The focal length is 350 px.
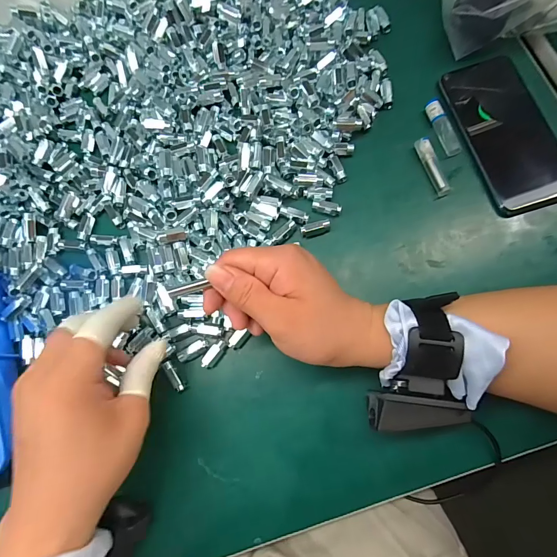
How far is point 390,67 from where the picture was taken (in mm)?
362

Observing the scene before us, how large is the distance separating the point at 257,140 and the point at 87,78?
218 millimetres

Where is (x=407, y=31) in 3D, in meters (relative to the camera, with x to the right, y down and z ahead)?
(0.133, -0.255, 0.360)

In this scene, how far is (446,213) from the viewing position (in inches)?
12.71

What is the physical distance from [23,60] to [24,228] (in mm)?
189

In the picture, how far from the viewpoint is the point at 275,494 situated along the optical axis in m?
0.28

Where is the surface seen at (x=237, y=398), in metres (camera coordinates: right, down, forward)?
(-0.036, 0.104, 0.300)

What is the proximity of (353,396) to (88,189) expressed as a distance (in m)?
0.32

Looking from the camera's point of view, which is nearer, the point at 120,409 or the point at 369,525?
the point at 120,409

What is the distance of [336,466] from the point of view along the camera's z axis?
0.907ft

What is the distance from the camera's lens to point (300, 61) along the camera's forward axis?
1.156 ft

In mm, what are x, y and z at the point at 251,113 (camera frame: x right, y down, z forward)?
(-28, -169, 356)

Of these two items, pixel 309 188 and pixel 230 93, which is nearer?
pixel 309 188

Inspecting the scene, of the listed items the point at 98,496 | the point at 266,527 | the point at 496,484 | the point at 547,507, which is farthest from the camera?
the point at 496,484

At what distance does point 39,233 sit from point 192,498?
283 millimetres

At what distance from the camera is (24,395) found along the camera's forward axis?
212 mm

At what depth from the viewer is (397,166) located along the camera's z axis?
0.34m

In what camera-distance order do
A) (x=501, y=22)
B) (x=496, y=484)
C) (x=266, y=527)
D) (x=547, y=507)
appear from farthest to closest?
(x=496, y=484) > (x=547, y=507) > (x=501, y=22) > (x=266, y=527)

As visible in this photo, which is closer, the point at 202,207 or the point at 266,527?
the point at 266,527

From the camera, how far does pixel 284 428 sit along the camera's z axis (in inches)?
11.43

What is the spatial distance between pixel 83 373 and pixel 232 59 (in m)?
0.33

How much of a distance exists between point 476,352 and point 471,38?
30.7 cm

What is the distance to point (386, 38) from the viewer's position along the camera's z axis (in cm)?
36.3
